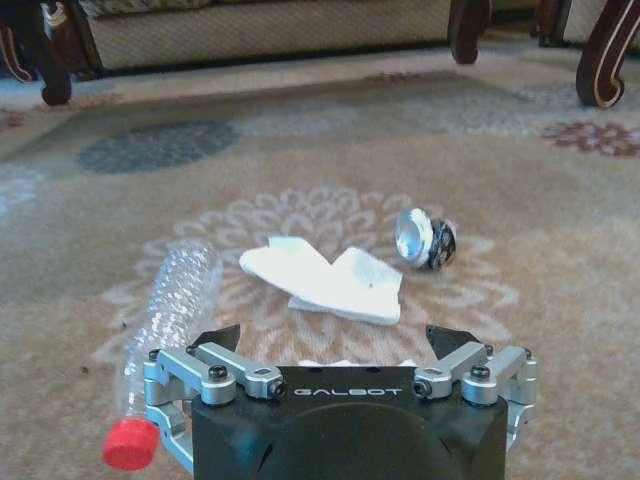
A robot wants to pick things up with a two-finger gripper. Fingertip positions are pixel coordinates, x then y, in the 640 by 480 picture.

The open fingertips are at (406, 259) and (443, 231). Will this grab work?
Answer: Yes

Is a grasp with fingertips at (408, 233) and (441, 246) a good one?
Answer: No

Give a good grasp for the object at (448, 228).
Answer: [[391, 227], [462, 253]]

